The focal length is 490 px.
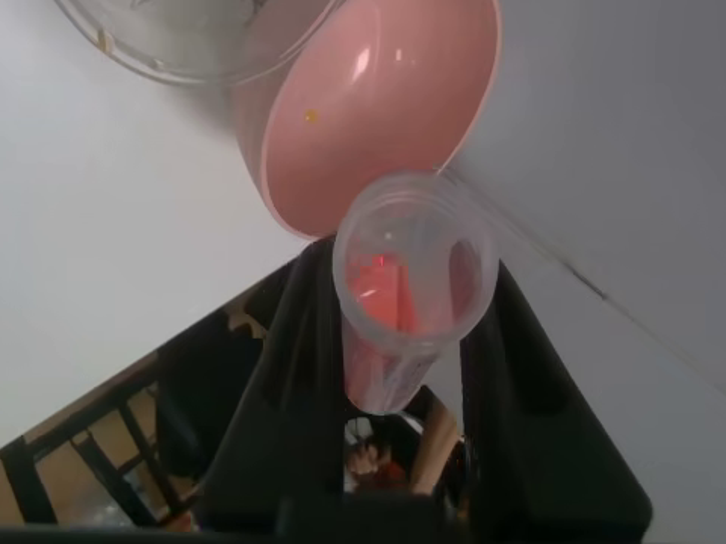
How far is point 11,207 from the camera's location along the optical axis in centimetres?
22.4

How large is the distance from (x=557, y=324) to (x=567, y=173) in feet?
0.526

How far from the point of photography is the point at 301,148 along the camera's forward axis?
0.300 metres

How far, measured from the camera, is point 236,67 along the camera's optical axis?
24.4 centimetres

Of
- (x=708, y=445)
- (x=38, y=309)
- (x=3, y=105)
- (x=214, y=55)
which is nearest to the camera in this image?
(x=3, y=105)

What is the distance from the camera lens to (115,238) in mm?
275

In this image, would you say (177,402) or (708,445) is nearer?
(708,445)

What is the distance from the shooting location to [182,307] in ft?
1.174

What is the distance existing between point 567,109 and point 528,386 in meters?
0.292

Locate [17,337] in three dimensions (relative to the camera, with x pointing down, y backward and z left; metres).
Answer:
(0.038, -0.276, 0.198)

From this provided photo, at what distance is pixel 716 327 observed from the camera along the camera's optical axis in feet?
1.073

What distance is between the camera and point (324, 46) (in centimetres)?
26.8

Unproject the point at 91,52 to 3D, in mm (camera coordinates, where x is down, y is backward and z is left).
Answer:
(-91, -202, 113)

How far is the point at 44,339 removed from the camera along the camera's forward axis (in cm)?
29.0

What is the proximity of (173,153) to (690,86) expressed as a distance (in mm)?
273

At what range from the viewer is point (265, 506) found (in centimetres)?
6.8

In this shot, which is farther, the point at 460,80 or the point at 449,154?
the point at 449,154

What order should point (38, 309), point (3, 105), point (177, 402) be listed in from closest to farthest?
1. point (3, 105)
2. point (38, 309)
3. point (177, 402)

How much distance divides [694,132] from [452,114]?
130 mm

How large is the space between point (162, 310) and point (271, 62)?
217 mm

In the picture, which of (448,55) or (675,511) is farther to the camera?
(675,511)

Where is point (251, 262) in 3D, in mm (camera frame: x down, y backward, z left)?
(-7, -376, 85)

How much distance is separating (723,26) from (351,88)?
18.8 cm
